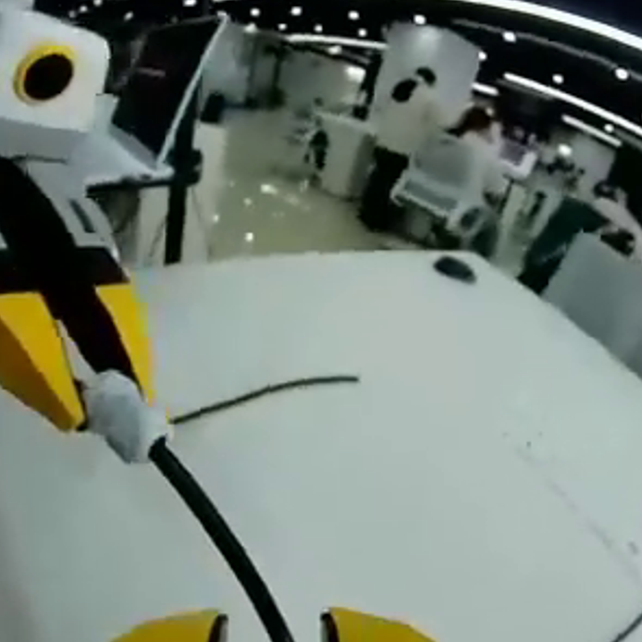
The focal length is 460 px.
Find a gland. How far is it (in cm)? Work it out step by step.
Location: (122, 421)
Edges: (100, 438), (138, 393)
Size in pixels = √((138 − 100)² + (438 − 393)²) = 59 px
Physical size ≈ 1.9 cm
Distance = focal length × physical size ÷ size in pixels = 460 × 1.9 ÷ 59 = 14.8 cm
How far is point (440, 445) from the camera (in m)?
0.480
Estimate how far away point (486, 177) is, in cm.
234.1
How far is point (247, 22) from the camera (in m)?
4.264
